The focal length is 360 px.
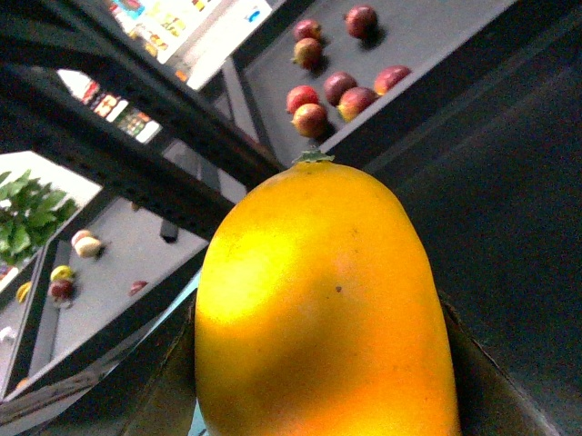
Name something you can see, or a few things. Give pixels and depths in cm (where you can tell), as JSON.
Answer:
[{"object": "bright multicoloured placard", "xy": [195, 22]}, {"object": "red apples", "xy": [336, 86], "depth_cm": 79.3}]

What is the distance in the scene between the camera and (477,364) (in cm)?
7.6

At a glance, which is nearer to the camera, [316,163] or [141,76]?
[316,163]

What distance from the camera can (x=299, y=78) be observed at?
3.352ft

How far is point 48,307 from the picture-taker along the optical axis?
1355 mm

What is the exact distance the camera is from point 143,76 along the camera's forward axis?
462 millimetres

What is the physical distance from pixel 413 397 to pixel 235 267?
0.044m

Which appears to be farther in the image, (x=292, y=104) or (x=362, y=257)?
(x=292, y=104)

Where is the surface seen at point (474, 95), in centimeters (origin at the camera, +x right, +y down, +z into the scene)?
(29.6, -20.5, 58.1)

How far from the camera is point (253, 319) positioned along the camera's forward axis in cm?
7.3

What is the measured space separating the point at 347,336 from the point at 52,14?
48.6 centimetres

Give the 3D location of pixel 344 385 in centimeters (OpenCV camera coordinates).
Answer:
(1.0, 3.0, 6.7)

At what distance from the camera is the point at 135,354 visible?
2.67 inches

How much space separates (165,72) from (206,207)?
25.7cm

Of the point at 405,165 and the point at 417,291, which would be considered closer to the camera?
the point at 417,291

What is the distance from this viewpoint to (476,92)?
585 millimetres

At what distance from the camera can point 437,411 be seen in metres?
0.069
